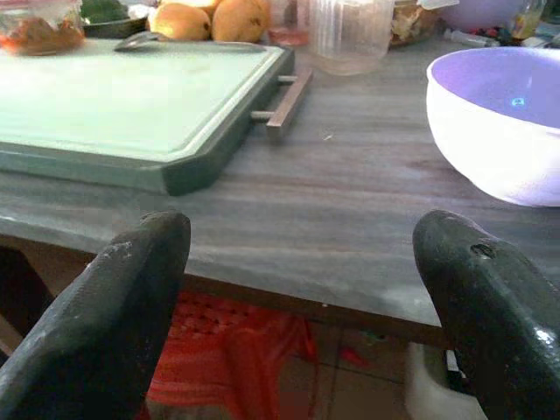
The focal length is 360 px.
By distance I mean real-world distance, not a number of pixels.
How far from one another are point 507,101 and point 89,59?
42.3 centimetres

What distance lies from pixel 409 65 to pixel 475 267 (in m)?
0.421

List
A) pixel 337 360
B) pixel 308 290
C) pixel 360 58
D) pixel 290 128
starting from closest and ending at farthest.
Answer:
pixel 308 290 < pixel 290 128 < pixel 360 58 < pixel 337 360

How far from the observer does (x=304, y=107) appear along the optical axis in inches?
13.23

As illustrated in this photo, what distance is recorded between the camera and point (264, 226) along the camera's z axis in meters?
0.203

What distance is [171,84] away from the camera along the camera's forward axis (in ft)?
1.096

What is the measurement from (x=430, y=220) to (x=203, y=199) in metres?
0.157

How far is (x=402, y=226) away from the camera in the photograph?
0.200 metres

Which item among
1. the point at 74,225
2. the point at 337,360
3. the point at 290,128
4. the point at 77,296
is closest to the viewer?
the point at 77,296

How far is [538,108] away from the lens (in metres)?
0.236

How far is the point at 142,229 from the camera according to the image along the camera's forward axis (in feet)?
0.265

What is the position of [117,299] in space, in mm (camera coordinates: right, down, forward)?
(-29, 16, 61)

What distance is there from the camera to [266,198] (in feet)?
0.731

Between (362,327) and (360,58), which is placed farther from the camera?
(360,58)

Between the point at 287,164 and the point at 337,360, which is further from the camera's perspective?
the point at 337,360

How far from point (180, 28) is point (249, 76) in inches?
7.55

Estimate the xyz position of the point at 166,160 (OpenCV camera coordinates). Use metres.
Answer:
(-0.071, -0.029, 0.219)

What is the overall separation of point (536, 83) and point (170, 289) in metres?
0.275

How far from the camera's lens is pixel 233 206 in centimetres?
21.8

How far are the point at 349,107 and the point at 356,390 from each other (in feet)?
2.434

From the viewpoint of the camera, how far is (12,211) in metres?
0.221

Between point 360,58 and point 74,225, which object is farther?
point 360,58

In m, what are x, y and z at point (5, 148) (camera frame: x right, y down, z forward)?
(-0.190, -0.041, 0.243)
